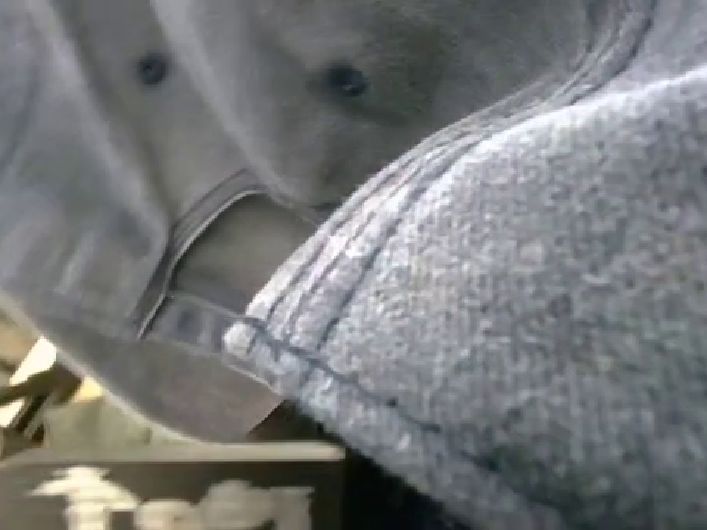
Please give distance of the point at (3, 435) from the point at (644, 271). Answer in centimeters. Just about 71.2 cm.
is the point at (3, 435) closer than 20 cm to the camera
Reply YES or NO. NO.
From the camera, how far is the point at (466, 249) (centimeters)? That's 6.4 cm.
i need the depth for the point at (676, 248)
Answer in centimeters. 5.7 cm or so.
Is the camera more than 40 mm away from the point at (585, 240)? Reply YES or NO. YES.
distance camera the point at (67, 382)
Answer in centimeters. That's 66.8 cm.
